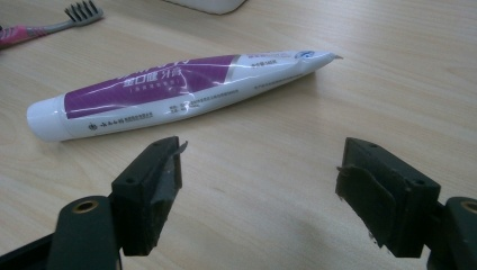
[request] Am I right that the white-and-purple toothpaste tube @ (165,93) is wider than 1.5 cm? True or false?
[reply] true
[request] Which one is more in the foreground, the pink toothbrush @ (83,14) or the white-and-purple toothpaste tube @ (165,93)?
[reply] Going with the white-and-purple toothpaste tube.
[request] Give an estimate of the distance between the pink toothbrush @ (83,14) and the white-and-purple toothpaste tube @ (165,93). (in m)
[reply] 0.167 m or so.
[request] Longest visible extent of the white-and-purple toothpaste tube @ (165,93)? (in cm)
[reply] 19.2 cm.
